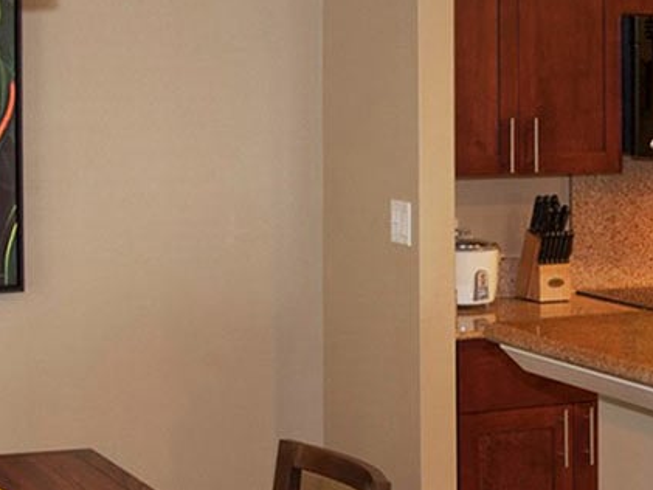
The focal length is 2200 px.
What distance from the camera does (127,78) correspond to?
586 centimetres

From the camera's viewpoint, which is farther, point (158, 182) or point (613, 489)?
point (158, 182)

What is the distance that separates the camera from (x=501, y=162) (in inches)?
232

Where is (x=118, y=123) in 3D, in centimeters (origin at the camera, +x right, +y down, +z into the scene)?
(-54, -32, 586)

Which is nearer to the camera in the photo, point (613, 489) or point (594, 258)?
point (613, 489)

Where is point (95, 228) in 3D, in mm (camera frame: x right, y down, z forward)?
(-602, -41, 5857)

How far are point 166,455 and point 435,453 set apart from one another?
2.83 ft

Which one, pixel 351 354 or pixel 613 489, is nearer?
pixel 613 489

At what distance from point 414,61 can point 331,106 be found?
589mm

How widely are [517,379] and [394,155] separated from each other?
0.65 m

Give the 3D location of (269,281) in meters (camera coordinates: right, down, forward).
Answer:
(-0.15, 0.10, 6.06)

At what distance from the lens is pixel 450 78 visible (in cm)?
542

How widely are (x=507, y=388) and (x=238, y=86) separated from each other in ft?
3.66

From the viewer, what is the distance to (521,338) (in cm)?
434

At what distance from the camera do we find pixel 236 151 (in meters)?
5.99

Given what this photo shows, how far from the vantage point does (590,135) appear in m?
6.01

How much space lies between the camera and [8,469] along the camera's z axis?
176 inches

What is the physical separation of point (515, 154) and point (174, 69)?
0.93 metres

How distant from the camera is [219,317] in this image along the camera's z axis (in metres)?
6.01

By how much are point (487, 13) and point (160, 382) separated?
1317 mm

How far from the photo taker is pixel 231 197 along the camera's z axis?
599cm
